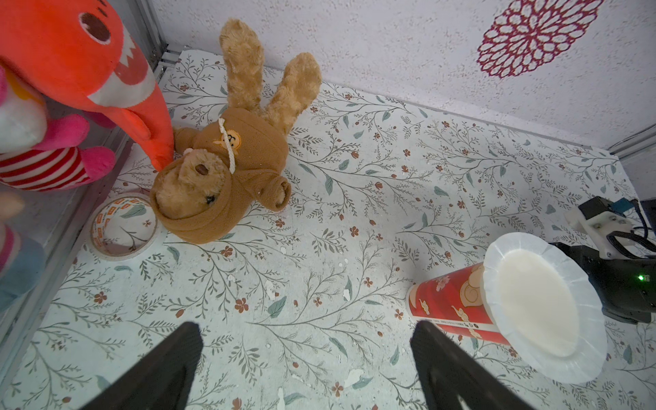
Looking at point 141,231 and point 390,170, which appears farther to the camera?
point 390,170

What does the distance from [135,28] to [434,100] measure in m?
0.640

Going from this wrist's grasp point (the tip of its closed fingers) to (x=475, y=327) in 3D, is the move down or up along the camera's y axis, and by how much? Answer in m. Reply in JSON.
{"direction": "down", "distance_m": 0.069}

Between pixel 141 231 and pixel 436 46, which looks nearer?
pixel 141 231

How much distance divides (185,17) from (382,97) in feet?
1.419

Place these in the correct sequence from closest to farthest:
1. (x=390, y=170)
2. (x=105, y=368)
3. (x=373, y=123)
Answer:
(x=105, y=368)
(x=390, y=170)
(x=373, y=123)

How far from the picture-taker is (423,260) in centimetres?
38.3

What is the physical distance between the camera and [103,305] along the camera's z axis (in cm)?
29.0

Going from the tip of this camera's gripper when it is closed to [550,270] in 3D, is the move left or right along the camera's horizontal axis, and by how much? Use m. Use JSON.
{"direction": "right", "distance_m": 0.221}

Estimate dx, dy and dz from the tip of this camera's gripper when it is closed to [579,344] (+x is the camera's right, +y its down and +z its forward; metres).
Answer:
(0.220, 0.059, 0.093)

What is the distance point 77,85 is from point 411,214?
0.454 m

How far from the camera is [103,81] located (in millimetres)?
213

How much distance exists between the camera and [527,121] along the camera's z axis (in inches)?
22.46

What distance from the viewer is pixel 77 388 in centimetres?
25.8

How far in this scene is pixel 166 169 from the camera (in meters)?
0.292

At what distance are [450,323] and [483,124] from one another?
46.9 centimetres

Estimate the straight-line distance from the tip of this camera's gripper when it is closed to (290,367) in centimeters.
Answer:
25.3

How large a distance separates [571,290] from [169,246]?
1.488 ft

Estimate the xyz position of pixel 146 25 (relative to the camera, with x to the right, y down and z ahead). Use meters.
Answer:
(-0.326, -0.328, 0.450)

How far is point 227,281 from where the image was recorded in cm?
32.4

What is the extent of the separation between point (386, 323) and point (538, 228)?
14.49 inches

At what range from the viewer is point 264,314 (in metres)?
0.315

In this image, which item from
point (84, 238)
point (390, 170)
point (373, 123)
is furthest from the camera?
point (373, 123)

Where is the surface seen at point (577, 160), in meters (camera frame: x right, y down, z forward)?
(0.623, -0.093, 0.537)

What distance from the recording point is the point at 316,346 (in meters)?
0.311

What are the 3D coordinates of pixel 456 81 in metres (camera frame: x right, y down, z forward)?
(0.323, -0.254, 0.510)

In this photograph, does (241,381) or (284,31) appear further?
(284,31)
